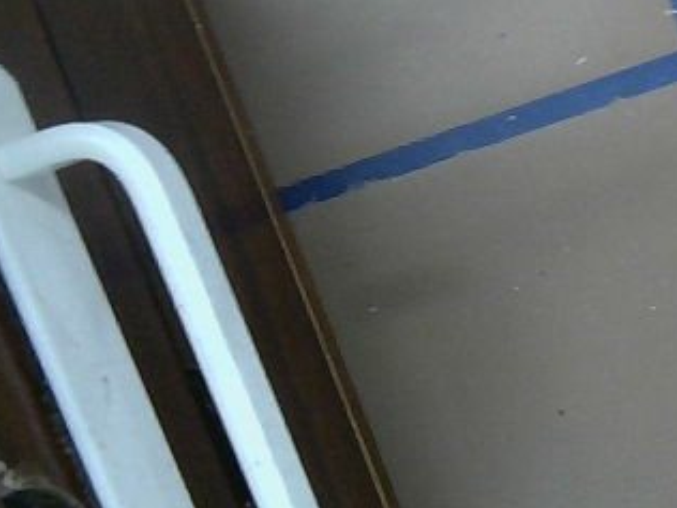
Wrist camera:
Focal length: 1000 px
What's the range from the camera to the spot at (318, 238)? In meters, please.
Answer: About 0.371 m.
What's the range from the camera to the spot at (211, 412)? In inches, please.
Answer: It's roughly 10.3 in from the lens.
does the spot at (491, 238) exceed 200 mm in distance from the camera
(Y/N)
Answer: Y.
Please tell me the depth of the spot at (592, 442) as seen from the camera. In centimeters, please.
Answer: About 35.5 cm.
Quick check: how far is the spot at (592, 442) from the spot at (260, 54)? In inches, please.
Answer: ~7.3 in
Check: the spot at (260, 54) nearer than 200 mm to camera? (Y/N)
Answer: N.
